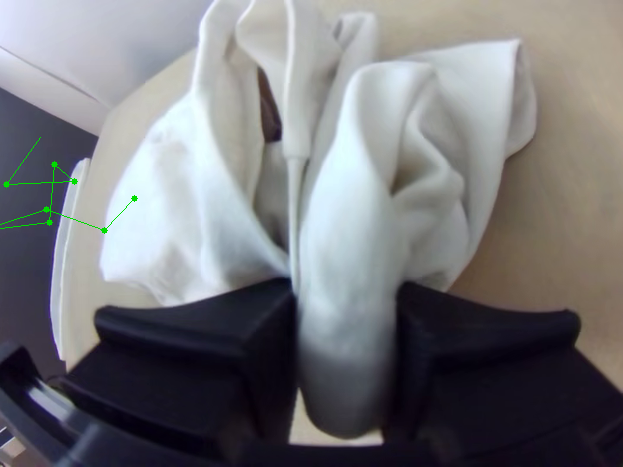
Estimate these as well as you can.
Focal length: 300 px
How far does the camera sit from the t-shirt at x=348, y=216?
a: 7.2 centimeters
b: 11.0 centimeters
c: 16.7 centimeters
a
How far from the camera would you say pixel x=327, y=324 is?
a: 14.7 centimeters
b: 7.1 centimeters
b
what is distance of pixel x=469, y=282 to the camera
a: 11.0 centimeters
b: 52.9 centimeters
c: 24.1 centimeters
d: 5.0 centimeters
a
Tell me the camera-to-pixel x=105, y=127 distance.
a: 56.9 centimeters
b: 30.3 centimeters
a
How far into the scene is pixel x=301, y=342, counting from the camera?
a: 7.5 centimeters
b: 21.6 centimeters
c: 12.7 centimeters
a
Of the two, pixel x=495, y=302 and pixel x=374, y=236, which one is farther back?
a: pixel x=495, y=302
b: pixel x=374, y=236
a
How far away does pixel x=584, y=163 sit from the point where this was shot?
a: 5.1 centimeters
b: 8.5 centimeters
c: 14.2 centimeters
b
